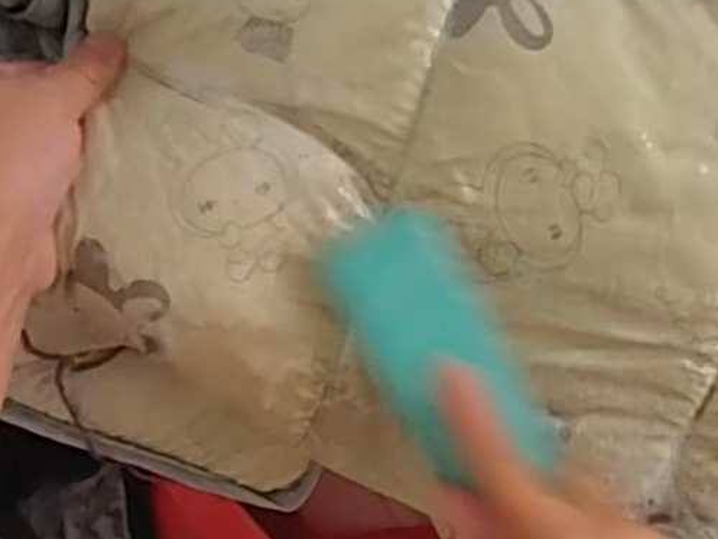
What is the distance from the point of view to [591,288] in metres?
0.350

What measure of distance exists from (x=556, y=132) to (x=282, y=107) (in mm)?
103

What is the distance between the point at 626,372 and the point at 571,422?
0.101 ft

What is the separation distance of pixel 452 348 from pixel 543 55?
112mm

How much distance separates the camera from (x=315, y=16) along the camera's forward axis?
0.353 m

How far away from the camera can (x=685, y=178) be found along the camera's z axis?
1.107 feet

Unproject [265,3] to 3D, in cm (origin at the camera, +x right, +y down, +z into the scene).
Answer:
(-3.3, -9.5, 35.6)

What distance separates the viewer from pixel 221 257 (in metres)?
0.349

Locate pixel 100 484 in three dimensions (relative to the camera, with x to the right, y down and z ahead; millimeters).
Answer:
(-190, 161, 703)

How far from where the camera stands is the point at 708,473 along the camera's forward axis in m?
0.366

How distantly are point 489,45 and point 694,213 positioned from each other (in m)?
0.097

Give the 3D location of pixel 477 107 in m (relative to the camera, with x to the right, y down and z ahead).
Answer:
(0.044, -0.058, 0.344)

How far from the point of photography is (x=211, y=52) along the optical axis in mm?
364

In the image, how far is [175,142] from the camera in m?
0.362

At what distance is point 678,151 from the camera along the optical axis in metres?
0.337

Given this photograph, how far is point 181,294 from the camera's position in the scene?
0.350 metres
